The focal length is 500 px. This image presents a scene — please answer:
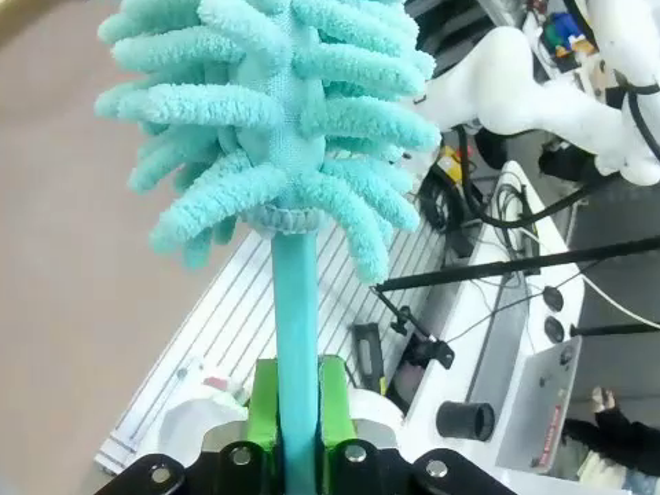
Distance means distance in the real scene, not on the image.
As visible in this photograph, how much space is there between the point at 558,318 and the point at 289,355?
4.561 feet

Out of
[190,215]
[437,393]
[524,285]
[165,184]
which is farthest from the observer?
[524,285]

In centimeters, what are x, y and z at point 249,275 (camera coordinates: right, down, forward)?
(-11.5, 4.0, 70.8)

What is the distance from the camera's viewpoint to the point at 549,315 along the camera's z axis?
4.206 feet

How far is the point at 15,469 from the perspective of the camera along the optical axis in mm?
470

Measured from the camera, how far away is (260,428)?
11.2 cm

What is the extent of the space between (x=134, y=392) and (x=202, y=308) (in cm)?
14.7

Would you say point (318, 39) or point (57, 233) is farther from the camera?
point (57, 233)

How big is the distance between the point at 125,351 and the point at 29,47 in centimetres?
42.2

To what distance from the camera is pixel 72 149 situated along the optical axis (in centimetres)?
56.7

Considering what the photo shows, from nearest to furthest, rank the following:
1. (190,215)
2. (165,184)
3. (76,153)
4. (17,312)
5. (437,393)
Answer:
(190,215) → (17,312) → (76,153) → (165,184) → (437,393)

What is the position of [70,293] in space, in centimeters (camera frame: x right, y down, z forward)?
(-31.3, 5.5, 54.7)

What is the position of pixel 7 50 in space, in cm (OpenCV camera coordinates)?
(-41.1, -26.2, 51.6)

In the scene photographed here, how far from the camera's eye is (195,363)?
70.7cm

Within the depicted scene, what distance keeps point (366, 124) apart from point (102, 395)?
57.9cm

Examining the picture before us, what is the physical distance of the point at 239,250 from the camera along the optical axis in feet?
2.310

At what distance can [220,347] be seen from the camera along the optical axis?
0.712m

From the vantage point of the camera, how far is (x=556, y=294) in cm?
131.9

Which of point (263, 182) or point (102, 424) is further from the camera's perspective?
point (102, 424)

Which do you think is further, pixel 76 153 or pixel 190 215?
pixel 76 153

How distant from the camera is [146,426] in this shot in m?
0.720

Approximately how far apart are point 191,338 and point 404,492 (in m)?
0.587

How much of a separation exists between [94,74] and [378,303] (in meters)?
0.708
